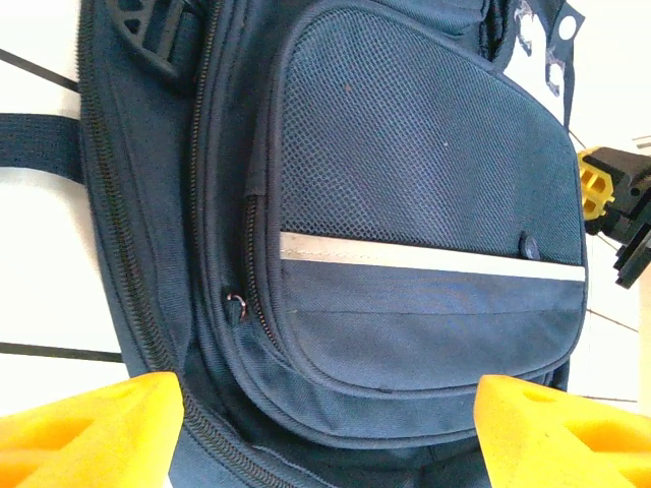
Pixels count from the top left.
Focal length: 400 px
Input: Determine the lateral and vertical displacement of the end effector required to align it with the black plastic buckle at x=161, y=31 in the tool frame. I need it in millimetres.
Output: left: 70 mm, then up: 79 mm
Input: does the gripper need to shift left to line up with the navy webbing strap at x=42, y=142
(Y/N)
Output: Y
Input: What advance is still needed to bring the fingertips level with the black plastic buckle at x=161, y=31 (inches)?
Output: approx. 4.8 in
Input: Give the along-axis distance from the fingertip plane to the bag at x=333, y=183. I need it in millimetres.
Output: approx. 82 mm
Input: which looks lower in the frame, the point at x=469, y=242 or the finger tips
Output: the finger tips
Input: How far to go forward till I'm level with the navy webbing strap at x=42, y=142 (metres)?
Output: approx. 0.079 m
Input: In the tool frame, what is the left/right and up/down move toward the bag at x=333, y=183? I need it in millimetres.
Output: right: 2 mm, then up: 25 mm
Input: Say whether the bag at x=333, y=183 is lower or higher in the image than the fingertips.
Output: higher
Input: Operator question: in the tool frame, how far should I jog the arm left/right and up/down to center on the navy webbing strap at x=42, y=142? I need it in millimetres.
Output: left: 105 mm, then up: 41 mm
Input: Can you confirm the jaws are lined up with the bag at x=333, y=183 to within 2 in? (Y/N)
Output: Y
